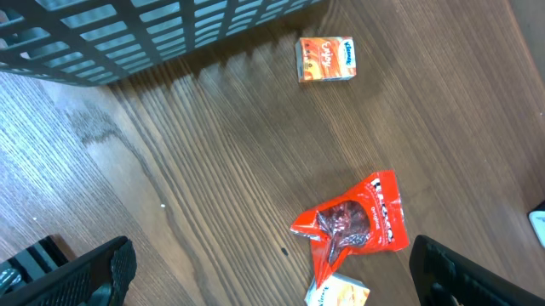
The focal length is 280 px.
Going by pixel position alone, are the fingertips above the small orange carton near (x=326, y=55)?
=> no
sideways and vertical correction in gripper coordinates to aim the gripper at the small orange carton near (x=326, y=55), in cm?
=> right 6.9, then up 3.0
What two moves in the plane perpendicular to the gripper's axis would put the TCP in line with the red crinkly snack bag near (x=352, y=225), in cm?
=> right 10.1, then down 15.9
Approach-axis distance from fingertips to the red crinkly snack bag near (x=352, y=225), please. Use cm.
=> 19.9
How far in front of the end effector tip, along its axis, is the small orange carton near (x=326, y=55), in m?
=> 0.300
